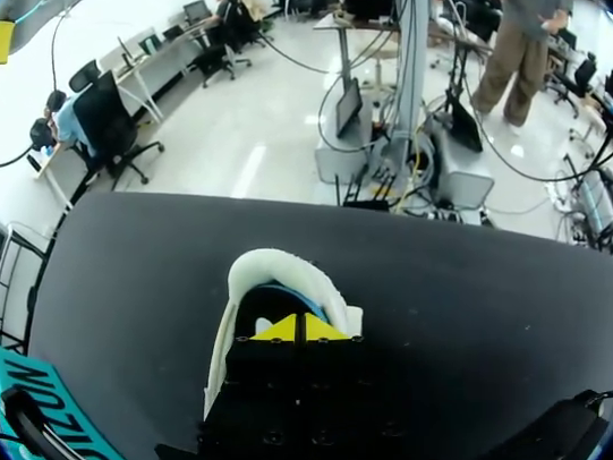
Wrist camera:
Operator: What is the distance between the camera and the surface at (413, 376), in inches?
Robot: 6.3 inches.
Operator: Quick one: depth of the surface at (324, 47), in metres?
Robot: 2.414 metres.
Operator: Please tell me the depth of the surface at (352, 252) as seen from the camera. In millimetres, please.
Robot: 229 millimetres.
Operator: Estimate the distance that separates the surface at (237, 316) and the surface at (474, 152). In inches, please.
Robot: 42.3 inches.
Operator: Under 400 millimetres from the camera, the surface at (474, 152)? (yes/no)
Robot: No.
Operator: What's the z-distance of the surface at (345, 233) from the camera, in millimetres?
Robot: 241 millimetres.
